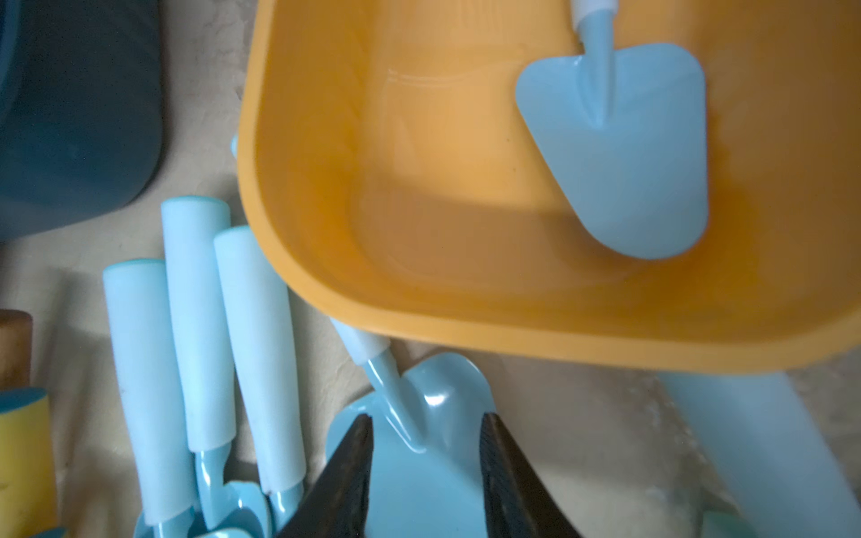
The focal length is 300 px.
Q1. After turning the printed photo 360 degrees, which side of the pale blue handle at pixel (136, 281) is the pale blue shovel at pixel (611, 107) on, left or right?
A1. Right

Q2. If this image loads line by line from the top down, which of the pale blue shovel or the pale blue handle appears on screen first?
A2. The pale blue shovel

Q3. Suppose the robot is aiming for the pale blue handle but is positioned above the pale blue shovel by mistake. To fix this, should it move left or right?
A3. Left

